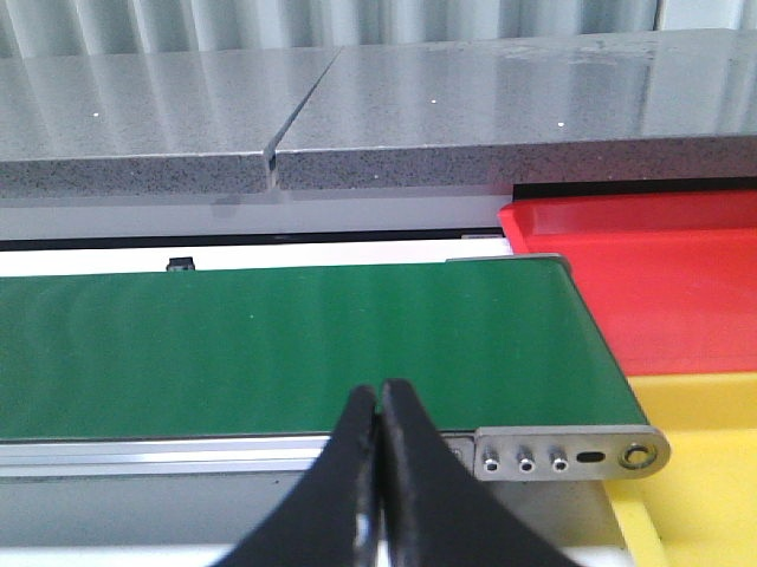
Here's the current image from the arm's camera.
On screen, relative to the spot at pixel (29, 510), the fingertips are higher.
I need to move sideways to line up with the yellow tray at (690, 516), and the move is 15 cm to the right.
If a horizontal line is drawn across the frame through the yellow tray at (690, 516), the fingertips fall above it.
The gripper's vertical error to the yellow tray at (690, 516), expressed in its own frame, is 14 cm down.
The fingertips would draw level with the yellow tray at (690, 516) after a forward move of 13 cm.
